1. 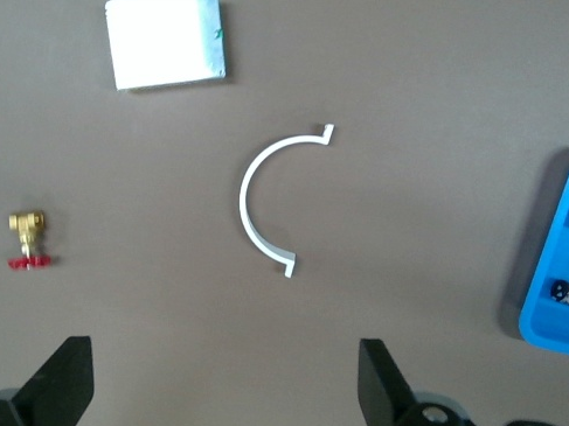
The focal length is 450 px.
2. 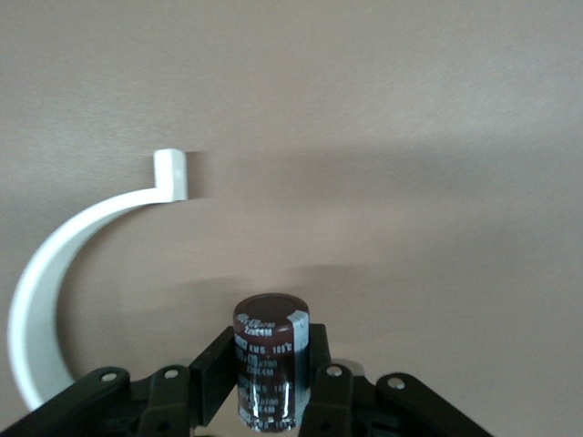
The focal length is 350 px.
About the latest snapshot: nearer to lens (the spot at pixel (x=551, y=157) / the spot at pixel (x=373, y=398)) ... spot at pixel (x=373, y=398)
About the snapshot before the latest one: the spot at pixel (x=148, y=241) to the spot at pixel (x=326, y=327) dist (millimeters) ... 267
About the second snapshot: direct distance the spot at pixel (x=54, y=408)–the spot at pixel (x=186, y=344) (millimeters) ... 108
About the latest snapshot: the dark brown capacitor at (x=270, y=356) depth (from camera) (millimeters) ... 124
